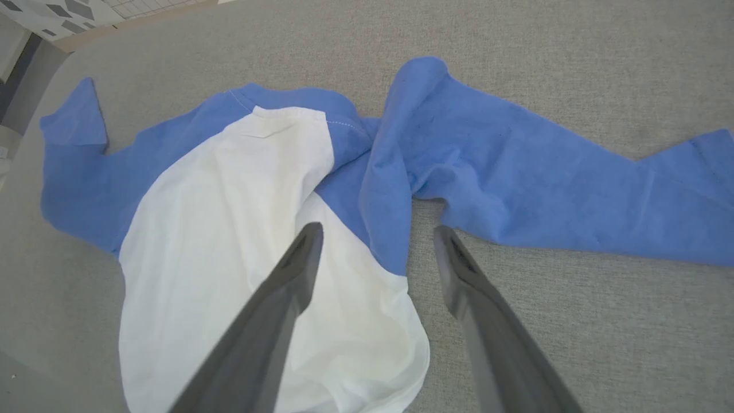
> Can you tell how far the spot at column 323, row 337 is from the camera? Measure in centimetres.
The range from the camera to the spot at column 323, row 337 is 19.8 cm.
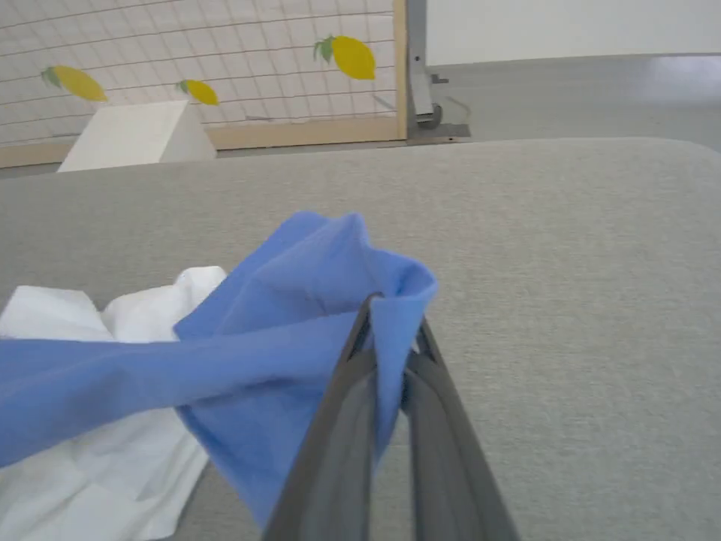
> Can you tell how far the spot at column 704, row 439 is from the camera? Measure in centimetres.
The range from the camera to the spot at column 704, row 439 is 19.4 cm.
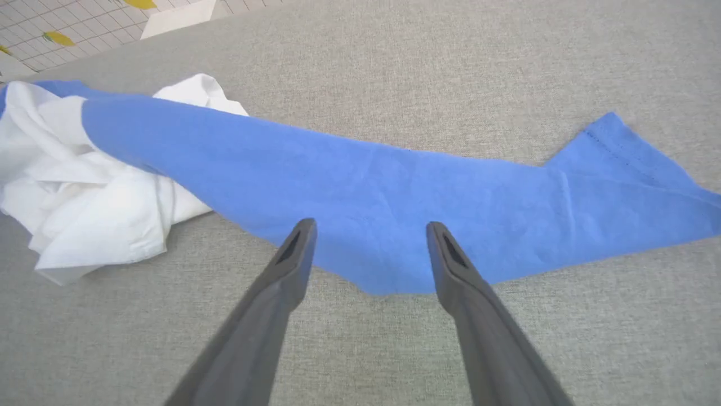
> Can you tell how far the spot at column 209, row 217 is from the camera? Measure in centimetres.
The range from the camera to the spot at column 209, row 217 is 19.7 cm.
